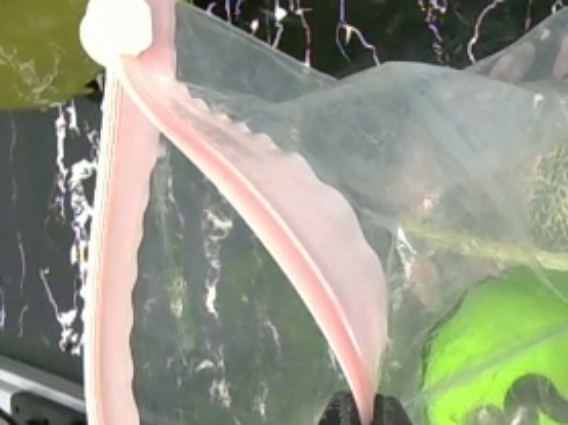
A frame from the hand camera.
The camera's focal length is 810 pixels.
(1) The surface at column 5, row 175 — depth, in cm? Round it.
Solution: The camera is 70 centimeters from the surface at column 5, row 175.
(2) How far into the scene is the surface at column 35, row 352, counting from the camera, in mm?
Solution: Roughly 702 millimeters from the viewpoint.
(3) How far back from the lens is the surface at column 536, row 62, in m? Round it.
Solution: Approximately 0.40 meters.
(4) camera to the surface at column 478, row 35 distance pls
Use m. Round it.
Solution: It's about 0.43 meters away.
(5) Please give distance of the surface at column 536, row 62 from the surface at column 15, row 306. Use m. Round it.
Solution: Just about 0.50 meters.
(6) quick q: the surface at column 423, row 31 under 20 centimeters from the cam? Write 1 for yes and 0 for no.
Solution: 0
